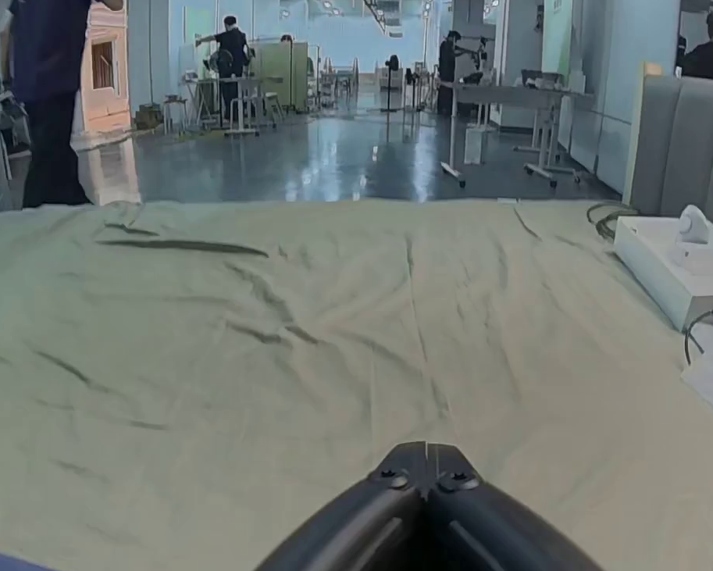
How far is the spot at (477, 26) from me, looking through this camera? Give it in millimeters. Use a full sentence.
Along the camera's viewing axis, the spot at (477, 26) is 6064 millimeters out.

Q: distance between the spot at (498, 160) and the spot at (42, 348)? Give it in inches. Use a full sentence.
In the real scene, the spot at (498, 160) and the spot at (42, 348) are separated by 159.4 inches, point to point.

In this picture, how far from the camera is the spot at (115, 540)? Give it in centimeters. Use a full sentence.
The camera sees the spot at (115, 540) at a depth of 28.2 centimeters.

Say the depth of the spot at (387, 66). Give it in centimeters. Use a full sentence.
The estimated depth of the spot at (387, 66) from the camera is 615.5 centimeters.

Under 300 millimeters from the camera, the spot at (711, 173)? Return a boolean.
false

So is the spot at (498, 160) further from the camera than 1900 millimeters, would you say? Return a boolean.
true

